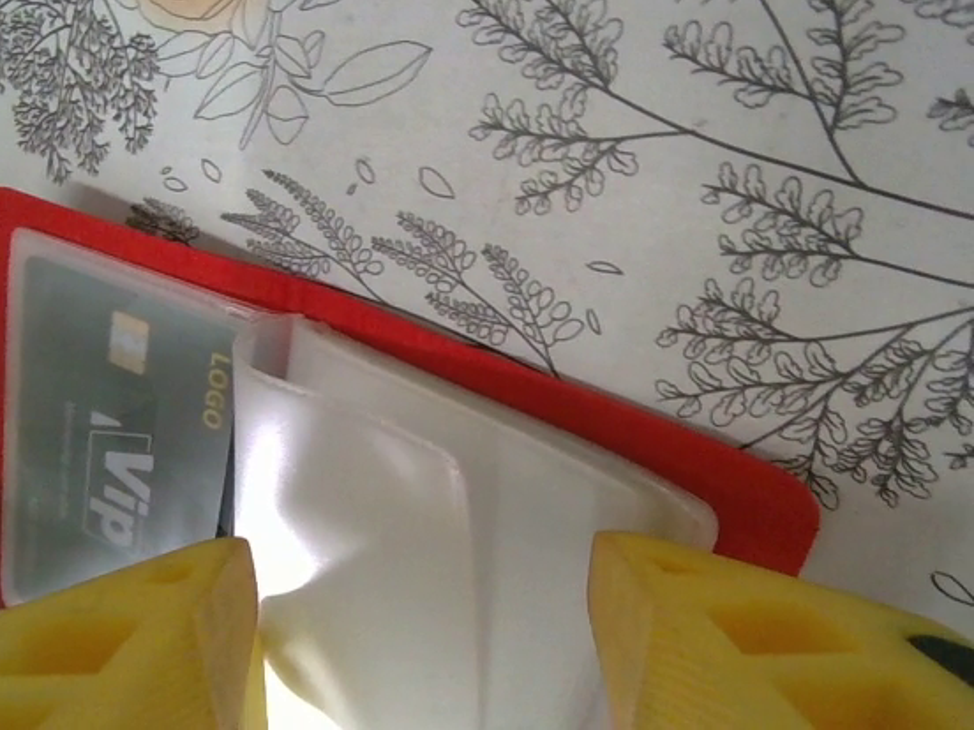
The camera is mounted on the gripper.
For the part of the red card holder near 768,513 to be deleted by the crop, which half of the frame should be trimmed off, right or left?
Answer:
Right
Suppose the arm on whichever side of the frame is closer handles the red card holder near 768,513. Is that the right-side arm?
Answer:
Yes
